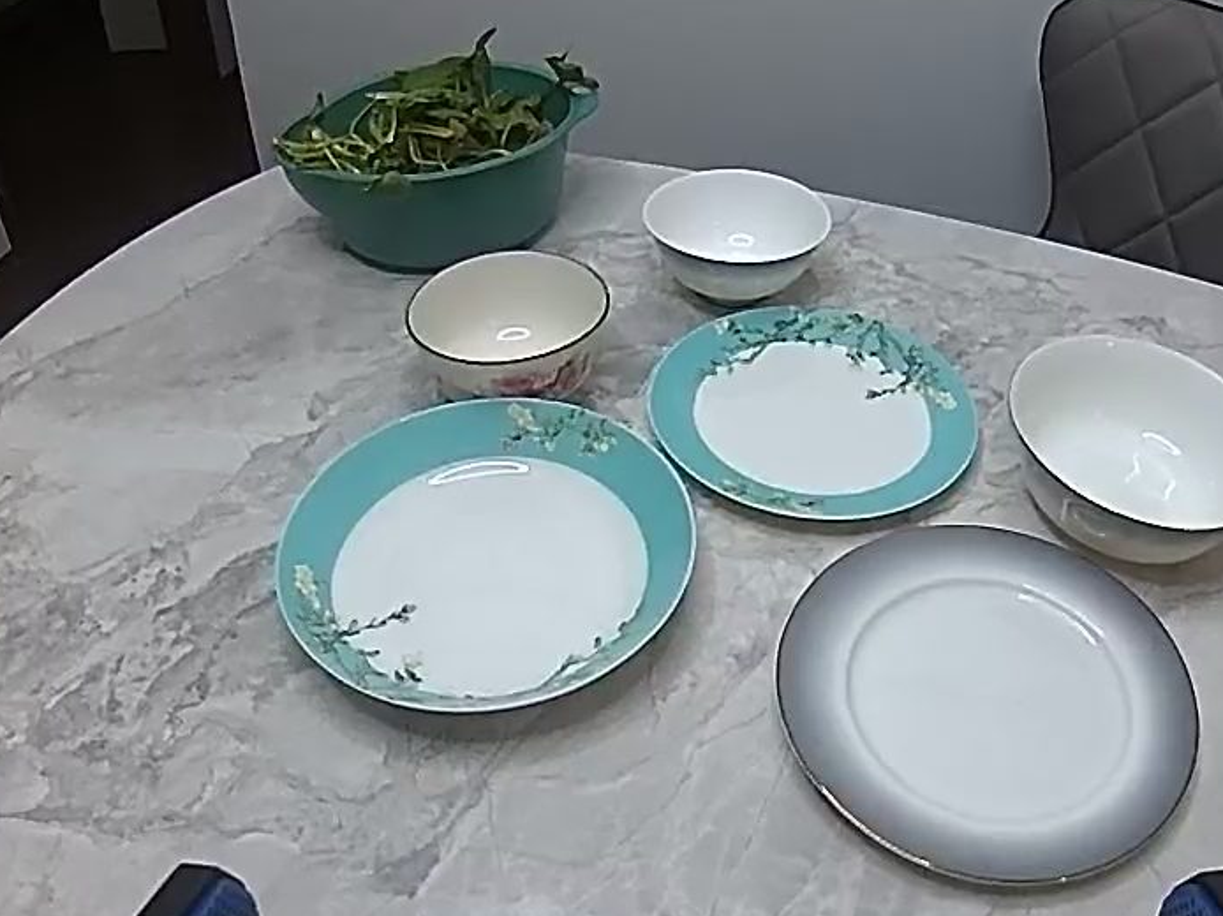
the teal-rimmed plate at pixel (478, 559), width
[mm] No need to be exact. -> 228 mm
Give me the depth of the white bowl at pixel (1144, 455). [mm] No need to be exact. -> 667 mm
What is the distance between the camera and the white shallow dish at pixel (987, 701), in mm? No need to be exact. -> 546 mm
